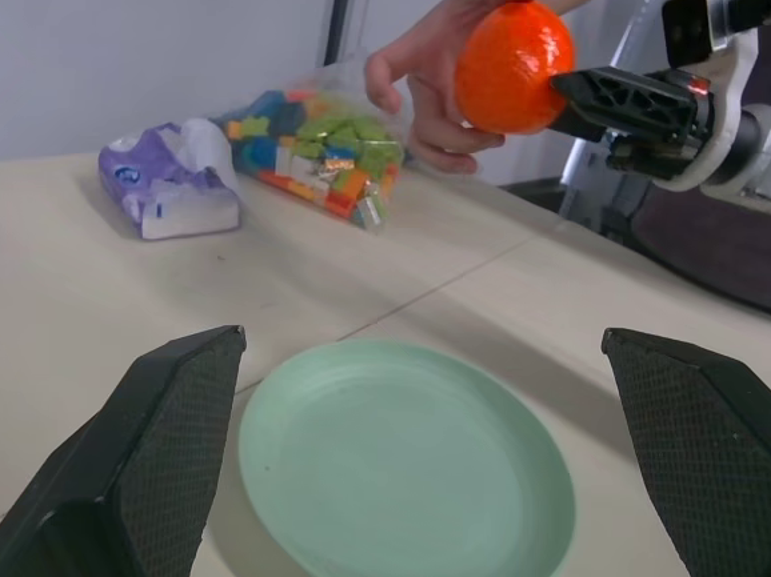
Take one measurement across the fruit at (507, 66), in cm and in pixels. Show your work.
Physical size: about 6.4 cm
Opposite edges: (457, 64), (571, 69)
Size in pixels = sqrt((571 - 457)^2 + (69 - 64)^2) = 114 px
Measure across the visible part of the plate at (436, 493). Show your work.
Physical size: about 18.4 cm
Opposite edges: (247, 410), (565, 551)
Size in pixels = sqrt((565 - 247)^2 + (551 - 410)^2) = 348 px
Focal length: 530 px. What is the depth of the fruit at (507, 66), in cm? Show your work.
Depth = focal length * physical size / size in pixels = 530 * 6.4 / 114 = 29.8 cm
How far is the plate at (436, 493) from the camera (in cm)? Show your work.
Depth = focal length * physical size / size in pixels = 530 * 18.4 / 348 = 28.0 cm
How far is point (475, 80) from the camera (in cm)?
30.0
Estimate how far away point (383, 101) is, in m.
0.330
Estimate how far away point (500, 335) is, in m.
0.458
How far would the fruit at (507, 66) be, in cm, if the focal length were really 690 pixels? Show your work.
Depth = focal length * physical size / size in pixels = 690 * 6.4 / 114 = 38.7 cm
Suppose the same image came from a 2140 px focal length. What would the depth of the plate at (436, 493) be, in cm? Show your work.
Depth = focal length * physical size / size in pixels = 2140 * 18.4 / 348 = 113.1 cm
